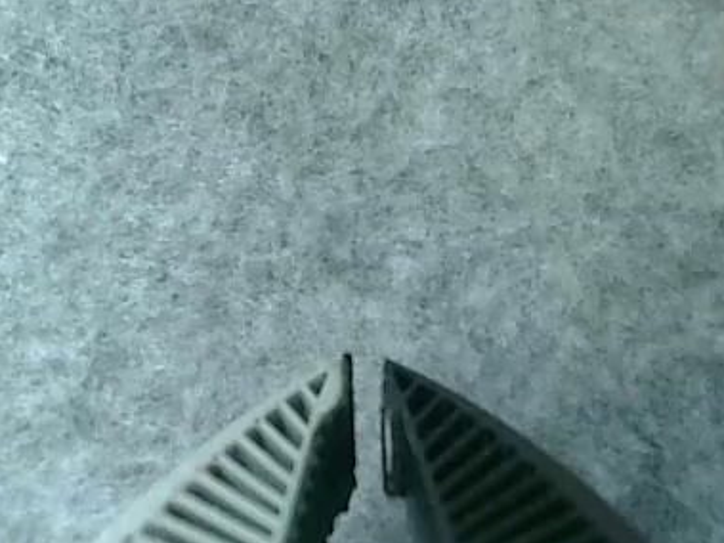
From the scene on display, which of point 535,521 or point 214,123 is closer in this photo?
point 535,521

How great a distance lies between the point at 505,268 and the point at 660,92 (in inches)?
2.01

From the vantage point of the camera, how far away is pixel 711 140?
0.171 m

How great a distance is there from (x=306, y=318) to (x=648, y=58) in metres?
0.090

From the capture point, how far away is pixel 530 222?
17.0 centimetres

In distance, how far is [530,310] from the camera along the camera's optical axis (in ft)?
0.537

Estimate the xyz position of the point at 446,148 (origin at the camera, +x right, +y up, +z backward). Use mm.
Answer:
(17, 25, -177)

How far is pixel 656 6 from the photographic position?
0.182 meters

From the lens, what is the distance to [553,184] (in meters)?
0.172

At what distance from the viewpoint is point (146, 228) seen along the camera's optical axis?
0.178m

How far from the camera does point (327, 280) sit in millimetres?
170

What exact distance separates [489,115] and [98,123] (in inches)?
3.23

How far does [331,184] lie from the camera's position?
0.582ft

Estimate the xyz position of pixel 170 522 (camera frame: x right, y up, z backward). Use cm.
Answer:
(-2.1, -2.8, -9.8)

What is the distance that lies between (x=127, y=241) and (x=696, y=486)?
0.118 meters

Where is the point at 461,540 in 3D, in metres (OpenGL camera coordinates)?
(0.011, -0.029, -0.093)

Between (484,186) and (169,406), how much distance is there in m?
0.074

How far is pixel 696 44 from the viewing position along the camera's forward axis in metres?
0.178

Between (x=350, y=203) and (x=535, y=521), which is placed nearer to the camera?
(x=535, y=521)
